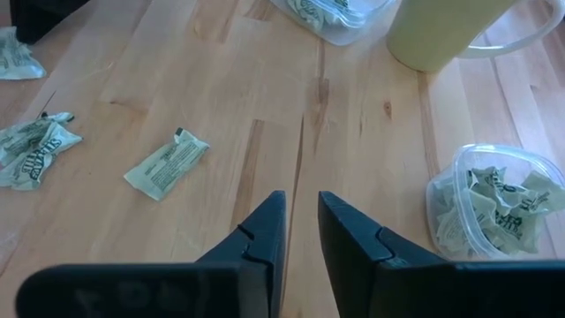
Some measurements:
Tell me how far into the scene point x=246, y=213 sits, measured from the camera. In cm, please.
21.5
Need depth of point x=350, y=17 from the camera. In cm, please.
29.5
For this image, determine the depth of point x=379, y=84. In cm, please.
29.6
